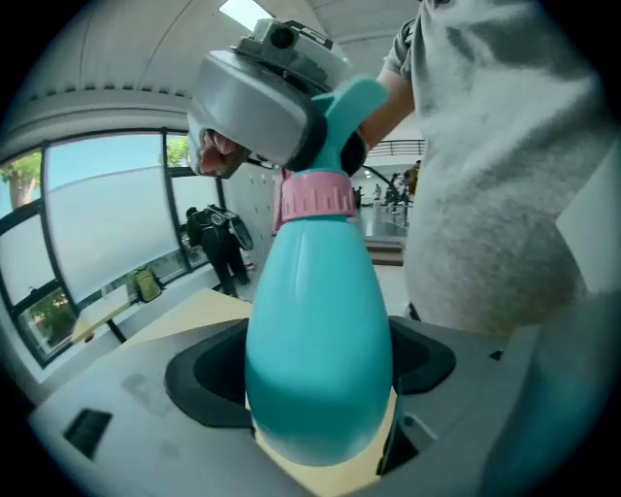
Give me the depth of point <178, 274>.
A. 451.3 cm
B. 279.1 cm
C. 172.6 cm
C.
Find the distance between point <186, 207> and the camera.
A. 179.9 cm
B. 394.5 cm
A.
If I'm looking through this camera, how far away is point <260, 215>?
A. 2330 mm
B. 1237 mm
A.
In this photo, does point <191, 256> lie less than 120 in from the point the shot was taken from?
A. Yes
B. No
A.
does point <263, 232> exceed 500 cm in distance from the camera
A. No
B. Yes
A.
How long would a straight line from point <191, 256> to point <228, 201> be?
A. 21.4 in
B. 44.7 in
B.
